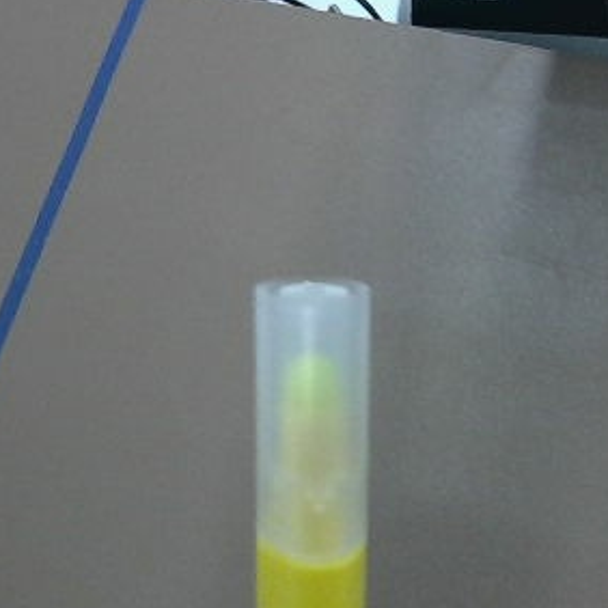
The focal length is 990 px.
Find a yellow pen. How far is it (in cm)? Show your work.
Location: (311, 324)
Edges: (257, 513), (365, 513)
Span in pixels = 365 - 257 = 108 px
Physical span ≈ 1.5 cm
Distance = focal length · physical span / span in pixels = 990 · 1.5 / 108 = 13.8 cm
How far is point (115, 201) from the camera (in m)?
0.531
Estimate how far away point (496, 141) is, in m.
0.508
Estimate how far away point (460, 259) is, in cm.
48.7
